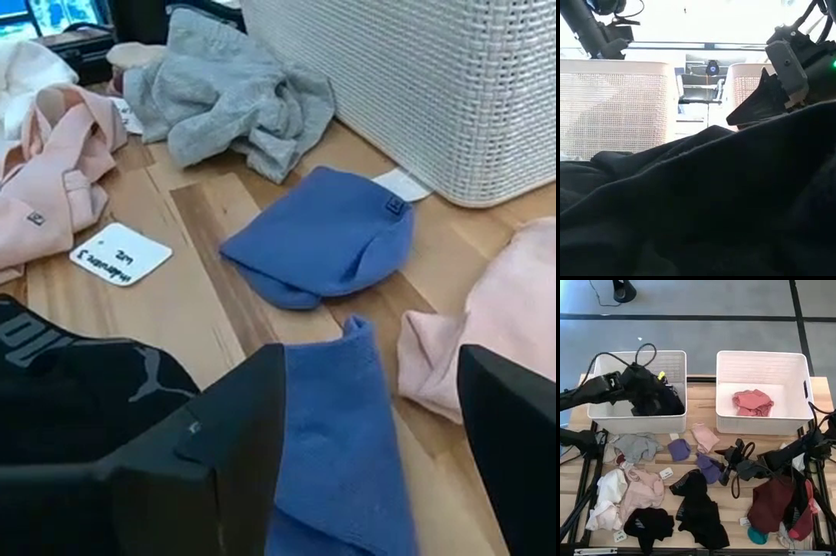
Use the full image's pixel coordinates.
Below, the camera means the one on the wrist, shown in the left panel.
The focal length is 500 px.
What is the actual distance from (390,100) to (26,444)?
0.257m

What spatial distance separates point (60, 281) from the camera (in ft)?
0.930

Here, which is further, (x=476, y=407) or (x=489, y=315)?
(x=489, y=315)

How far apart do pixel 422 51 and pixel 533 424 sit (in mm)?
228

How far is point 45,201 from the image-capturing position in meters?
0.298

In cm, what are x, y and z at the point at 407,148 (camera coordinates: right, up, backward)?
(8.1, 8.1, -30.6)

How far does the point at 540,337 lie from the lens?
0.189 meters

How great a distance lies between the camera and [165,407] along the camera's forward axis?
0.583 ft

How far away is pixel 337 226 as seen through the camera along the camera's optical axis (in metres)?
0.264

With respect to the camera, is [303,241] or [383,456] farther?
[303,241]

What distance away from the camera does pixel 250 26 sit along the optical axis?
47.2cm

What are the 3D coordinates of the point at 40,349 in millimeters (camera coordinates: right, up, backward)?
(-102, -31, -230)

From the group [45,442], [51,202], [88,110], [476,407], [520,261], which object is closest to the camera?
[476,407]

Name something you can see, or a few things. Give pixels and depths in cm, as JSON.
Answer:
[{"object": "blue sock", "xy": [342, 425], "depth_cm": 18.2}]

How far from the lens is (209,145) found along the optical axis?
33.6 centimetres

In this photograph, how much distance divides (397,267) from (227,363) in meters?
0.098

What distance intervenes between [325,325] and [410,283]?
0.050 m

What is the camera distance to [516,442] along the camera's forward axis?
76 millimetres
